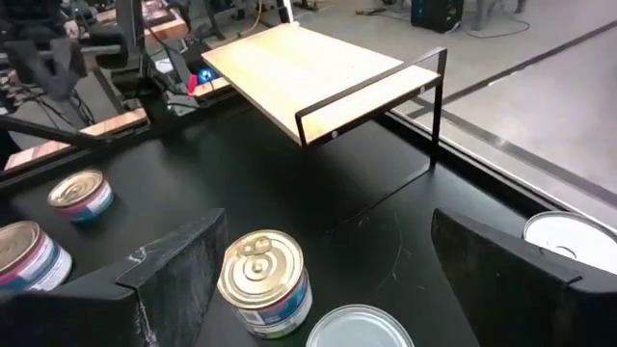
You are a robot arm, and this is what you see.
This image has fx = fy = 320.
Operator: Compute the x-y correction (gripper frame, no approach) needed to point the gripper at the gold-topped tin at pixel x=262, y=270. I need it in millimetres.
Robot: It's 54mm left and 137mm down in the gripper's frame.
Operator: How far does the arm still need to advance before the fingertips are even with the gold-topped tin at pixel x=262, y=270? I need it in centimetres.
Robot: 15.1cm more.
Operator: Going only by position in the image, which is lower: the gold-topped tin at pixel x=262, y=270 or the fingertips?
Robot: In the image, the gold-topped tin at pixel x=262, y=270 appears lower than the fingertips.
